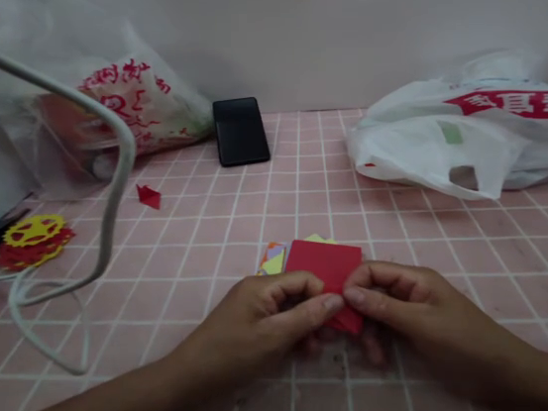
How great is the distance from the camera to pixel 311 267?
12.71 inches

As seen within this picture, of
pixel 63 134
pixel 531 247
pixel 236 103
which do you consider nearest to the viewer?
pixel 531 247

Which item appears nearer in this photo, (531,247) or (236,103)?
(531,247)

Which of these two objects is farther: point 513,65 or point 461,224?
point 513,65

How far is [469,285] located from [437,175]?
134mm

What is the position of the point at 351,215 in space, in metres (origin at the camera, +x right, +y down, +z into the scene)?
(0.092, 0.013, 0.370)

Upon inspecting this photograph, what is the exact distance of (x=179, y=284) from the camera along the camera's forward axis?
0.340 m

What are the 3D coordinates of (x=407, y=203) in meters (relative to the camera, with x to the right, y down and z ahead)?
(0.162, -0.003, 0.373)

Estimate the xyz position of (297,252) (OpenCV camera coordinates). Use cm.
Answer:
(2.5, 6.1, 33.9)

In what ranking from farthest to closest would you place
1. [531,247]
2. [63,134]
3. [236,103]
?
[236,103] → [63,134] → [531,247]

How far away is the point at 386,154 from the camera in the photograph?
303 millimetres

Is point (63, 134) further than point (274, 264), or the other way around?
point (63, 134)

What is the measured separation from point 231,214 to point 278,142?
19.2 centimetres

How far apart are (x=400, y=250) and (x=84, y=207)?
41.3 centimetres

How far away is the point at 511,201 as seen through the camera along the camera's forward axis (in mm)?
354

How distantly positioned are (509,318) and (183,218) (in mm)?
352

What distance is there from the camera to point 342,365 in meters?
0.269

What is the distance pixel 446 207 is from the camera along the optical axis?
0.361 metres

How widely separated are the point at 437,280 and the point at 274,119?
17.69 inches

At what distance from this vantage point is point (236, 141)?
473 mm

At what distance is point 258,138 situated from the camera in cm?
47.3

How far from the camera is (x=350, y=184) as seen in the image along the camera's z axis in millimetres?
409

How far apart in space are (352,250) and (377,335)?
98 mm
